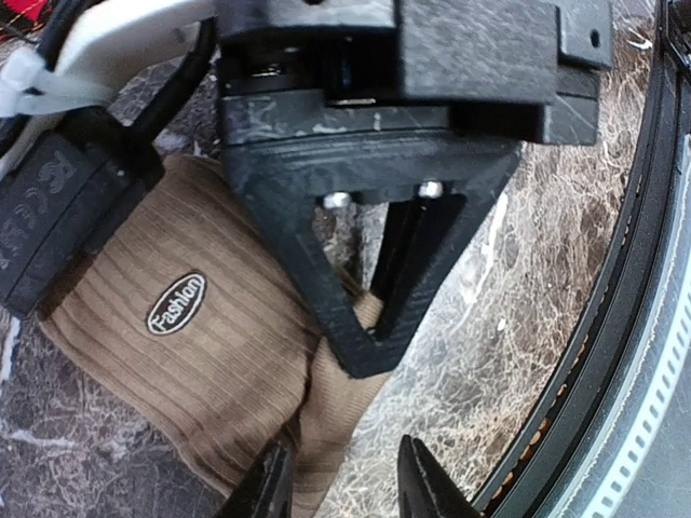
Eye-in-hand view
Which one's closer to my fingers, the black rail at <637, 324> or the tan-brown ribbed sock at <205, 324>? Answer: tan-brown ribbed sock
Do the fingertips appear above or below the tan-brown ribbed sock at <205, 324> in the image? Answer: below
